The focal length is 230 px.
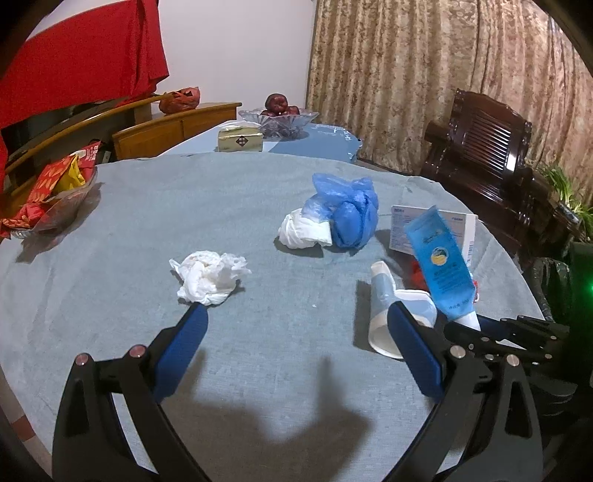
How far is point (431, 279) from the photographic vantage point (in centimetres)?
18.7

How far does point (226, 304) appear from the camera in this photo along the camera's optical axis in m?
0.205

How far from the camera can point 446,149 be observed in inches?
42.19

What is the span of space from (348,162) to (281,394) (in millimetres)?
535

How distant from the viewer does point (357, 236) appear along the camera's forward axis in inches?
9.93

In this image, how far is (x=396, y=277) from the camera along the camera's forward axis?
0.240m

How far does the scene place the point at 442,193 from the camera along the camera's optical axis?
418 mm

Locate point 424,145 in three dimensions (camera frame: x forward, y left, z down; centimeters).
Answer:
(172.6, -116.3, -90.4)

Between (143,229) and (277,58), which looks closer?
(143,229)

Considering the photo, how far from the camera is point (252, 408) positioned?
0.431 feet

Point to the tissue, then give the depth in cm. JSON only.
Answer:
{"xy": [209, 276], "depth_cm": 19.4}

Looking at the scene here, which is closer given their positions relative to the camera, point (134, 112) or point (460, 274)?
point (460, 274)

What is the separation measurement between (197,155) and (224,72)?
1.455m

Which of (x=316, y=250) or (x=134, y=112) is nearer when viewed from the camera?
(x=316, y=250)

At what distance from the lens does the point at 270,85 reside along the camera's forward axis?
1784 millimetres

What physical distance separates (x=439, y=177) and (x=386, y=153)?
1063mm

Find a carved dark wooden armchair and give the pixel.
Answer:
(489, 148)

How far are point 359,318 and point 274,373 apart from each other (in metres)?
0.092

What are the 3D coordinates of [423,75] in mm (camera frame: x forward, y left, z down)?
(1378, -1109, -1493)

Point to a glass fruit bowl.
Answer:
[278, 119]
